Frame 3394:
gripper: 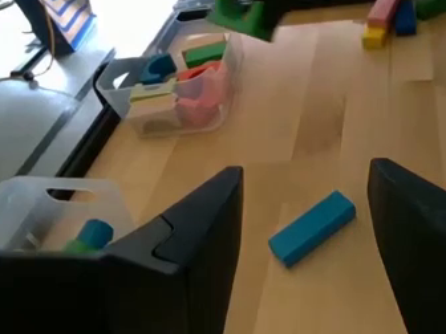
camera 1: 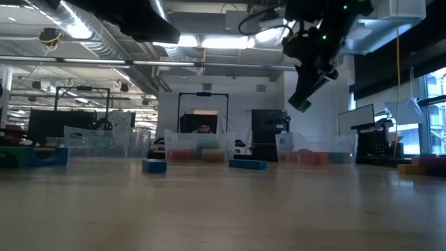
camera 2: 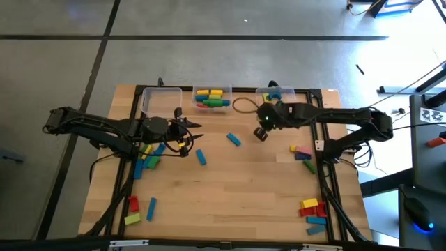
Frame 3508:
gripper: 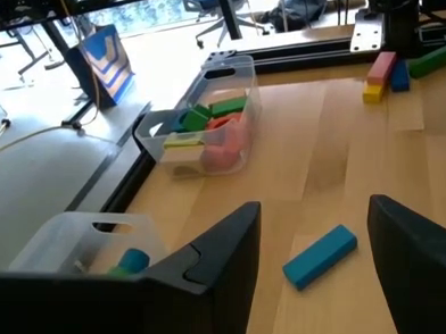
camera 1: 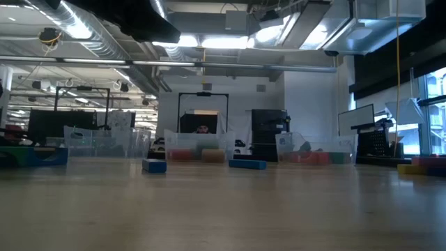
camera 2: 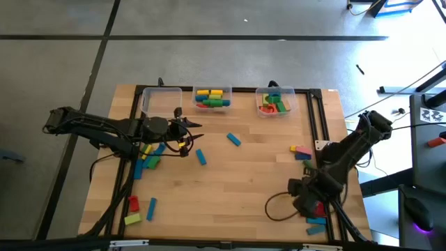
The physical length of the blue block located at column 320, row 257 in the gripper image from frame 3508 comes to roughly 79 mm.
